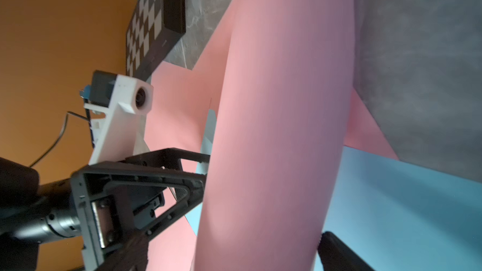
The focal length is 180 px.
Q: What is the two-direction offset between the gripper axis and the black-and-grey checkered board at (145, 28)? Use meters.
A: 0.192 meters to the left, 0.111 meters up.
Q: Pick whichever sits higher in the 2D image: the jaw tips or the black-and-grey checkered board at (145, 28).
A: The black-and-grey checkered board at (145, 28).
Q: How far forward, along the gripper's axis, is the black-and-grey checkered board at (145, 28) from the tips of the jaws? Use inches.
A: Roughly 14.9 inches.
